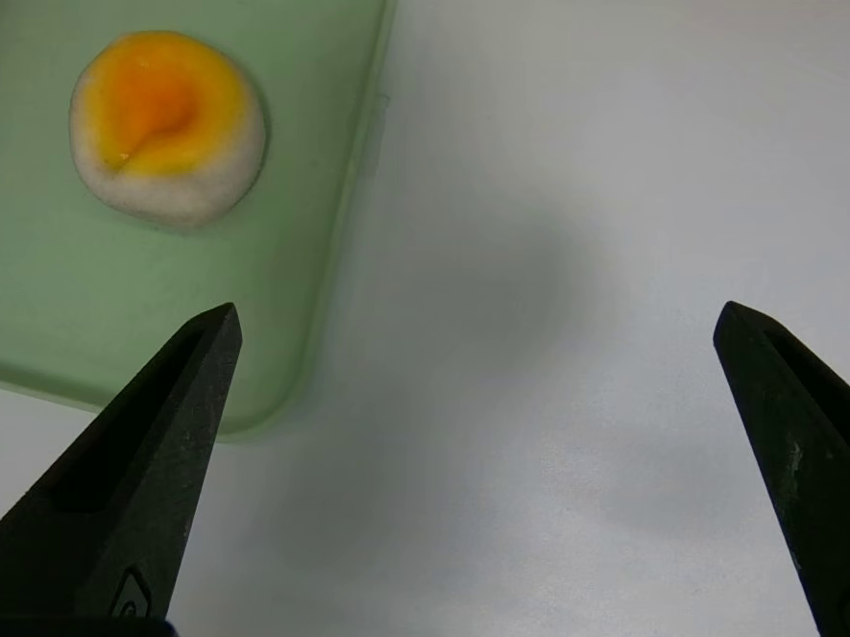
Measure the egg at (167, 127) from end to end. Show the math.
Real size ≈ 6.5 cm
Opposite edges: (72, 96), (261, 159)
Size in pixels = √((261 - 72)² + (159 - 96)²) = 199 px
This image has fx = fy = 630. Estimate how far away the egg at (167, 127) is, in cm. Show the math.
Depth = focal length · real size / size in pixels = 630 · 6.5 / 199 = 20.6 cm
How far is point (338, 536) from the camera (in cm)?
23.5
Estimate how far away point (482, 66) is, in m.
0.232
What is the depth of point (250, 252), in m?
0.237
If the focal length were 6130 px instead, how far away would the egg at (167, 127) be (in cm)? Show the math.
Depth = focal length · real size / size in pixels = 6130 · 6.5 / 199 = 200.2 cm
